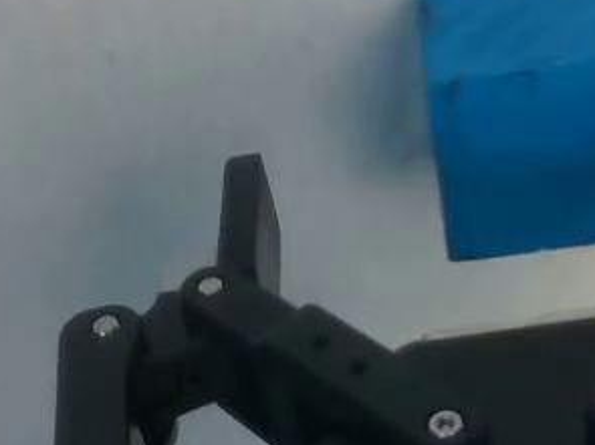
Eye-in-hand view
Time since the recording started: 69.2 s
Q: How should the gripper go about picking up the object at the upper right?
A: Center over it, then grip opposite sides gently.
Q: How much distance separates the camera from the blue cube at x=543, y=99? Tell me briefly.
A: 26.3cm, roughly.
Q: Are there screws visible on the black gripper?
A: Yes, several silver screws can be seen on it.
Q: distance the blue cube at x=543, y=99 and the surface at x=434, y=13
Tell me briefly.
A: ~4.0cm
Q: Distance of the surface at x=186, y=11 from camera < 70cm?
A: Yes
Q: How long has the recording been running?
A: 69.2 seconds
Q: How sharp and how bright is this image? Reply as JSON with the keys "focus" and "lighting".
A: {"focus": "somewhat blurry", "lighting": "dim"}
Q: How far back from the lens is the surface at x=87, y=212? Answer in a sentence.
A: I'd say 34.7cm.
